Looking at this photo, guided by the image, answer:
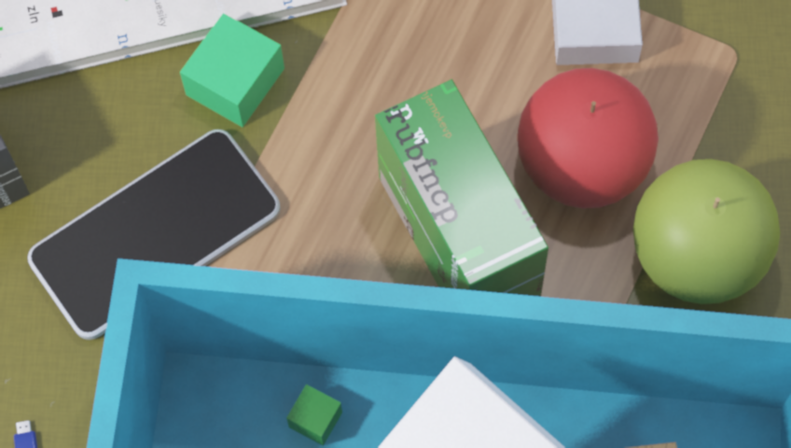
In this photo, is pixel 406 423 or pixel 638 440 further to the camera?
pixel 638 440

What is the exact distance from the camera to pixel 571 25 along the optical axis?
3.831 ft

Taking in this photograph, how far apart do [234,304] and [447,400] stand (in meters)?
0.135

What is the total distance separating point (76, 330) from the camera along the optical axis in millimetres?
1122

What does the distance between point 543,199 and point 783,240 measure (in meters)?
0.144

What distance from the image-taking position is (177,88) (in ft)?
3.897

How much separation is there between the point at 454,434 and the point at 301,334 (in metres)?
0.137

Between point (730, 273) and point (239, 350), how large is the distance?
28.0 cm

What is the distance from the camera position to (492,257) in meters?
1.044

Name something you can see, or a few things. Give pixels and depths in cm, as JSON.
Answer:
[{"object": "block", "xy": [314, 414], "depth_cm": 108.4}, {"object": "plug", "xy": [24, 436], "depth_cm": 110.3}]

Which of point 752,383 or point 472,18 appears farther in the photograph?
point 472,18

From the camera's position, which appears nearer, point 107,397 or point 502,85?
point 107,397

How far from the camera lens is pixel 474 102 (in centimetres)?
117.8

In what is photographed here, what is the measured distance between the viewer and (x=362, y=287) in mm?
1008

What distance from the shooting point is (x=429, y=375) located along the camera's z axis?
111.1 cm

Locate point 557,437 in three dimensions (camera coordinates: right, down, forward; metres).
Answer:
(0.092, 0.121, 1.097)

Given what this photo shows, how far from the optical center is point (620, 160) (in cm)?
109.3

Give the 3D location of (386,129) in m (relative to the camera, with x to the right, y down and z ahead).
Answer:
(-0.005, -0.053, 1.073)
